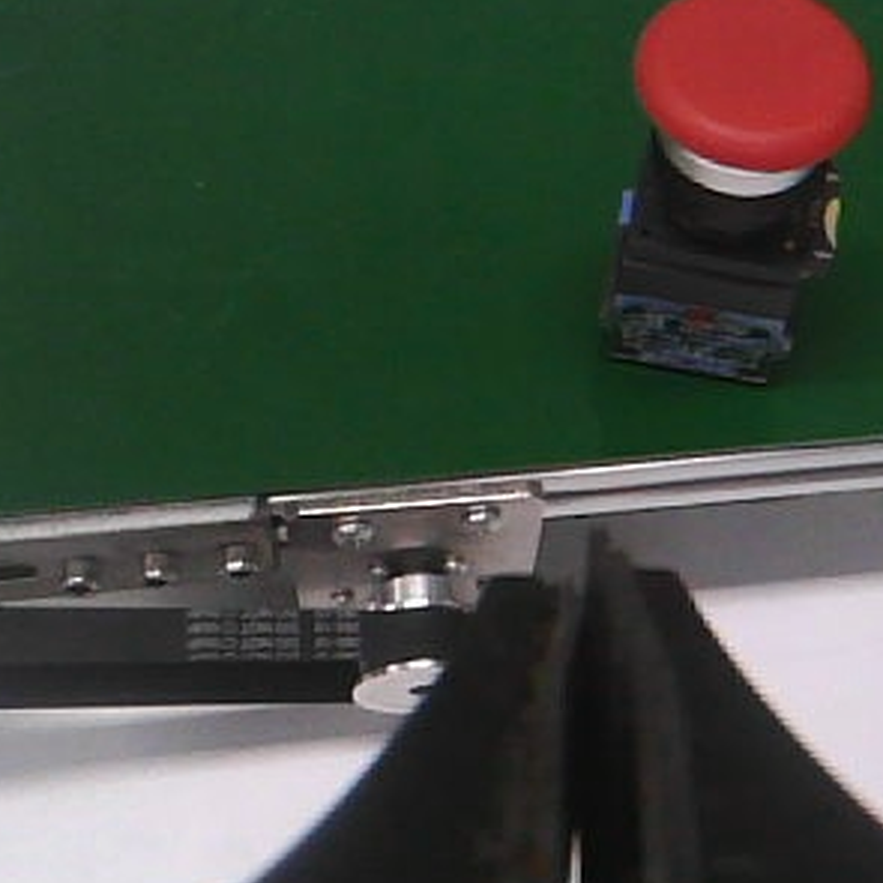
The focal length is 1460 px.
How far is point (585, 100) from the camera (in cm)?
32.6
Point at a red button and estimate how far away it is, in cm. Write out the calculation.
Location: (749, 70)
Opposite edges: (638, 46), (870, 104)
Size in the image = √((870 − 638)² + (104 − 46)²) = 239 px
Actual size ≈ 3.7 cm
Distance from the camera = focal length × actual size / size in the image = 1460 × 3.7 / 239 = 22.6 cm
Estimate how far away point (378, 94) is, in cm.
32.3
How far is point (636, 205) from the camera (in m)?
0.256
